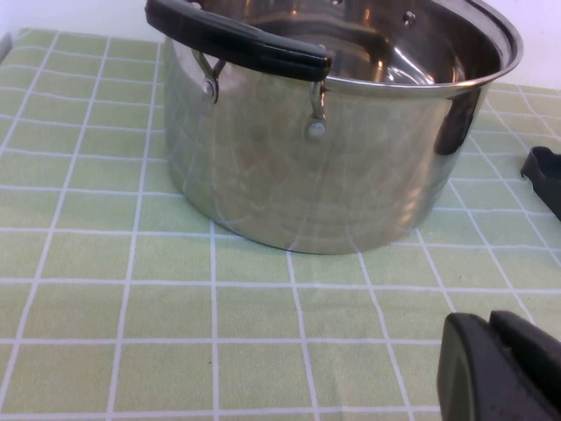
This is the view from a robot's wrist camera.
[request] For this image, determine the depth of the pot near (334, 132). I need it in centimetres. Number only.
[reply] 27.2
[request] What distance is the spot at (129, 117) from the camera at? I need it in centimetres. Number only.
[reply] 44.6
[request] The spot at (275, 51) closer than 40 cm to the lens? Answer yes or no.
[reply] Yes
